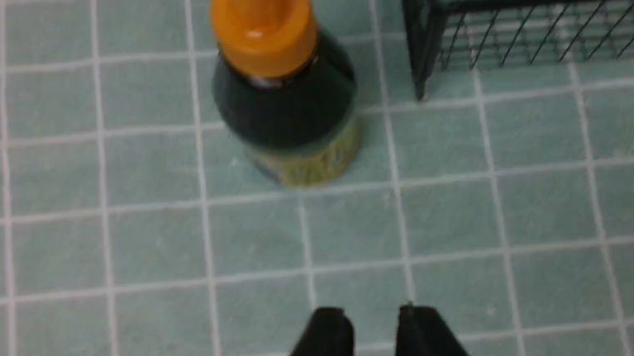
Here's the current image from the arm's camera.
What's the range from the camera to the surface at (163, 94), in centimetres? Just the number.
38.4
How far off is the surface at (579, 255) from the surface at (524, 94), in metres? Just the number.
0.084
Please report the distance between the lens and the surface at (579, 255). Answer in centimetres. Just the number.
35.3
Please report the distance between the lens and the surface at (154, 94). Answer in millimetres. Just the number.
384
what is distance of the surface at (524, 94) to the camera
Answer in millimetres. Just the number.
372
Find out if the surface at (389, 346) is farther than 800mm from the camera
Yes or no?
no
